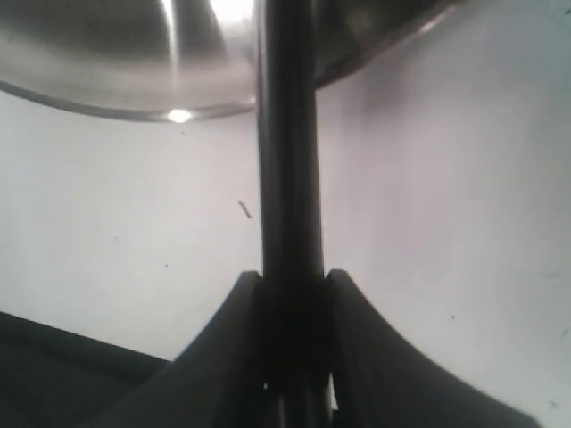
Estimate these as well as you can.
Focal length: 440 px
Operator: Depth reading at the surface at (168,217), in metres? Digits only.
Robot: 0.166
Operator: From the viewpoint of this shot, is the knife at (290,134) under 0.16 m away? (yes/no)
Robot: Yes
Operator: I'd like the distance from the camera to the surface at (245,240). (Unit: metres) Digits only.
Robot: 0.163
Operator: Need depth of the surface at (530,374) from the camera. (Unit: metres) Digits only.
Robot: 0.160
